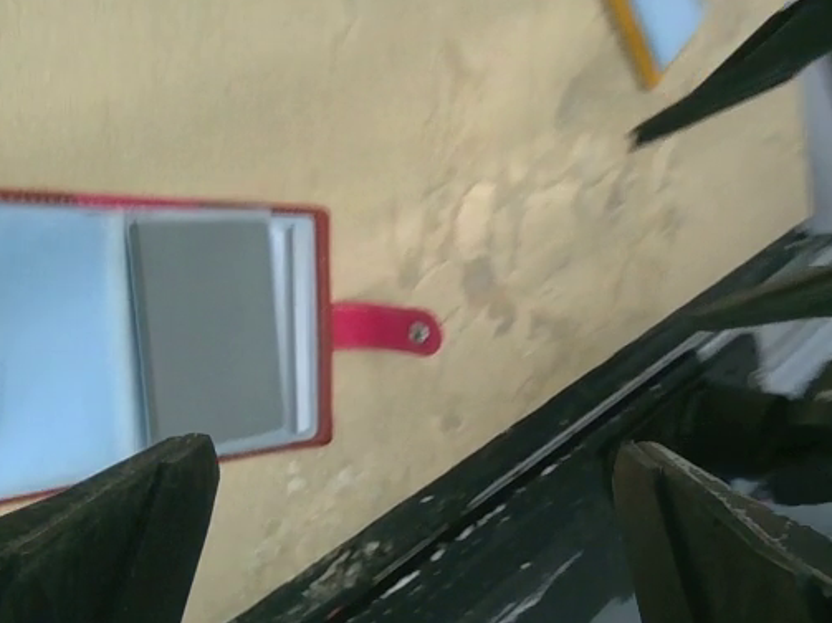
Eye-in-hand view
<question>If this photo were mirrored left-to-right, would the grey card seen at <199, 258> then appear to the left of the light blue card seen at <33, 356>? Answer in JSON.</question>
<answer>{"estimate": "yes"}</answer>
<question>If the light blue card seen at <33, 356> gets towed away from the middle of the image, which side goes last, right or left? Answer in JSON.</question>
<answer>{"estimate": "right"}</answer>
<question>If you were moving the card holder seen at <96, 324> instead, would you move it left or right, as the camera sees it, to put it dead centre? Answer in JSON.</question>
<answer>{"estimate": "right"}</answer>
